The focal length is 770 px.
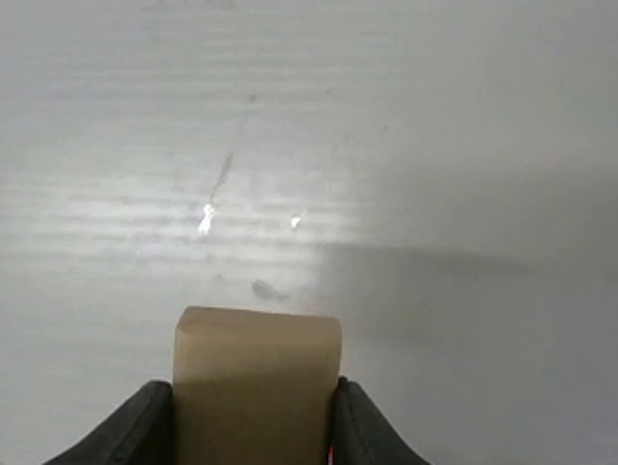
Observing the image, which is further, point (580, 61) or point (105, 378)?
point (105, 378)

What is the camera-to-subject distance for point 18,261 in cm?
22.8

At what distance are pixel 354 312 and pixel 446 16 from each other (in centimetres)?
8.0

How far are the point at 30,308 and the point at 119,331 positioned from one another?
3.0 centimetres

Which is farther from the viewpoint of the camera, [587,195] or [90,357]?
[90,357]

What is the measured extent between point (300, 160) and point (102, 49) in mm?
65

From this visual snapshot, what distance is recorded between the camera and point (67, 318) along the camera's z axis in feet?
0.743

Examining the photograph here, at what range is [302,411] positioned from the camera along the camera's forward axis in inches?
5.23

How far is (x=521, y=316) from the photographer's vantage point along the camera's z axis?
20.1cm

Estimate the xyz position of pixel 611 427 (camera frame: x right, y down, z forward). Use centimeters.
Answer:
(7.9, 5.1, 19.9)

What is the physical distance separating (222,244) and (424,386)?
0.069m

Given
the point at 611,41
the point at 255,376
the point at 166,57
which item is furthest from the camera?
the point at 166,57

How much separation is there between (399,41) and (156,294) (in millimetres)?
97

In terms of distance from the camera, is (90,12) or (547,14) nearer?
(547,14)

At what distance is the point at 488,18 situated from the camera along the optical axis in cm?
19.7

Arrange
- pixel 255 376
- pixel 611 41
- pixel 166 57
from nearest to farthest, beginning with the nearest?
pixel 255 376, pixel 611 41, pixel 166 57

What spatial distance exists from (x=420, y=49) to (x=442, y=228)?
0.046m

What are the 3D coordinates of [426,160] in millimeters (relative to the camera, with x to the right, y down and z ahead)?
(31, -18, 203)

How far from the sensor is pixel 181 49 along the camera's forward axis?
0.213 metres

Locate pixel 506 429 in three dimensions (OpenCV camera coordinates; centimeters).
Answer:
(5.3, 5.3, 20.4)

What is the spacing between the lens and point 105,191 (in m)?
0.221

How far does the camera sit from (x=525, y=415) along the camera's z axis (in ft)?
0.667

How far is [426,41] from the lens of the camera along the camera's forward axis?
0.201 meters
